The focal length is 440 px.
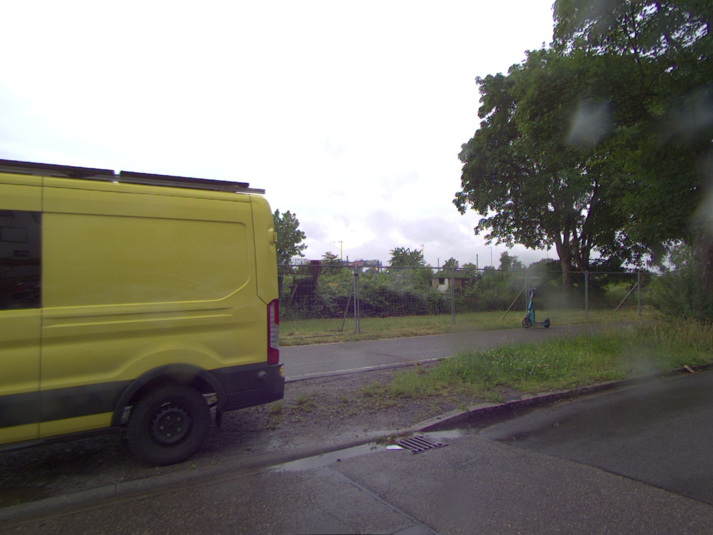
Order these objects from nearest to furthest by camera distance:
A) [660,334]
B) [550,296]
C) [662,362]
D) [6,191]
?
1. [6,191]
2. [662,362]
3. [660,334]
4. [550,296]

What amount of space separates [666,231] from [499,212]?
2262 centimetres

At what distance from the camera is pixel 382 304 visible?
21.2m

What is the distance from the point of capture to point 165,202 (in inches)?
152

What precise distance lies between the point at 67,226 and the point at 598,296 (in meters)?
34.1

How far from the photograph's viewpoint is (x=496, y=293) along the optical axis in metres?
25.7

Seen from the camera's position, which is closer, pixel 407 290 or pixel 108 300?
pixel 108 300

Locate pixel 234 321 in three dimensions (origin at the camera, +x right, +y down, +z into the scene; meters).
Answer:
(-1.17, 0.49, 4.19)

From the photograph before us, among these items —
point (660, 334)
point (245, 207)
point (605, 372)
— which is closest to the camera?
point (245, 207)

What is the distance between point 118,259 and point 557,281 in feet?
106

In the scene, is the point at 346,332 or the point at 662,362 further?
the point at 346,332

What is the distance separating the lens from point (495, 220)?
112 ft

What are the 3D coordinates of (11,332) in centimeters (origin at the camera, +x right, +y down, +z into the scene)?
(-261, 47, 327)

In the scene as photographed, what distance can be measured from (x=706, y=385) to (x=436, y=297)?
1270cm

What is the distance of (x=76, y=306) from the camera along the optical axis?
3.47 meters

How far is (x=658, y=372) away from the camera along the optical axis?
7.87m

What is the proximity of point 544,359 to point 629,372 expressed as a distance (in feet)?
4.47

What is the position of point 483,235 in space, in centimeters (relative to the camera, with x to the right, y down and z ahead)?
(1021, -251, 3547)

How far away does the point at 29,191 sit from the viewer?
3.36m

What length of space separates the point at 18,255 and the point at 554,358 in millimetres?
7675

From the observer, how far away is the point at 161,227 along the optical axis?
383cm

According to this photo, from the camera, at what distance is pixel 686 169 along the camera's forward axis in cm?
1098
